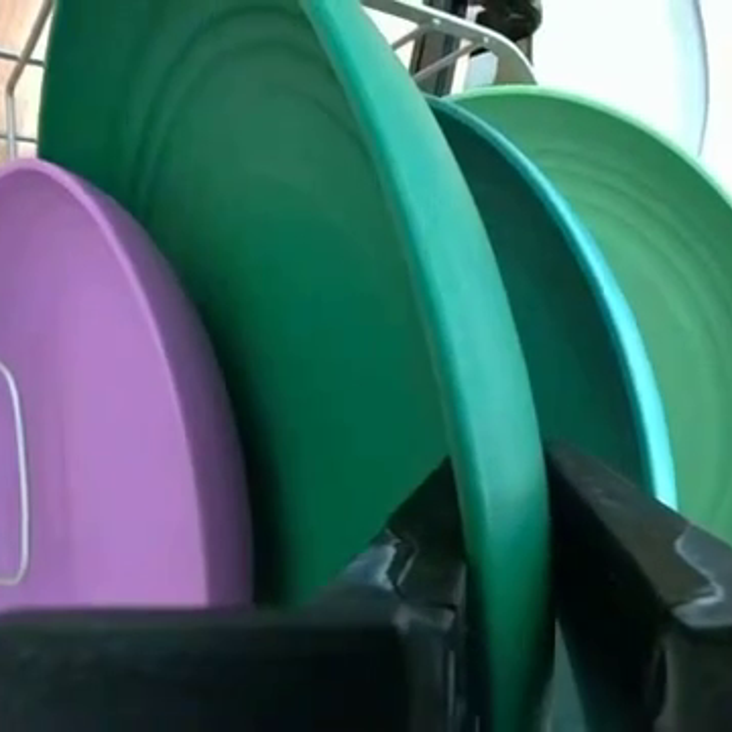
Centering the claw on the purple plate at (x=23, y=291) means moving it 14.1 centimetres to the left and 0.6 centimetres up.
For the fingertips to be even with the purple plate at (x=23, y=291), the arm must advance 10.3 centimetres.
